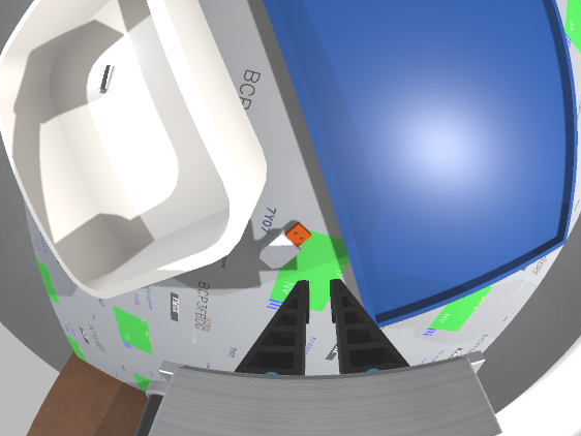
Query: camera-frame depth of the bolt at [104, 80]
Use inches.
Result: Approx. 4.8 in.
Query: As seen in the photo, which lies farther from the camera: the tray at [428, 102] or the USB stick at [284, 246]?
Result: The USB stick.
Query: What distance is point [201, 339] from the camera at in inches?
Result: Approx. 8.9 in.
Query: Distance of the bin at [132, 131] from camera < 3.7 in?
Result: No.
